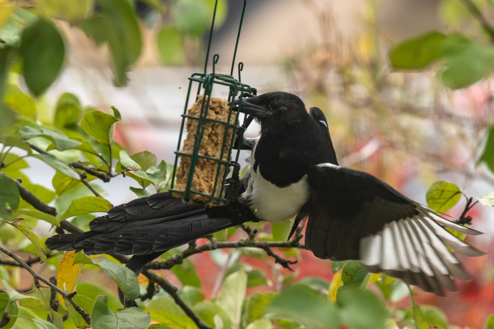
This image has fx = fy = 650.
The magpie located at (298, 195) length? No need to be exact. Approx. 18 inches
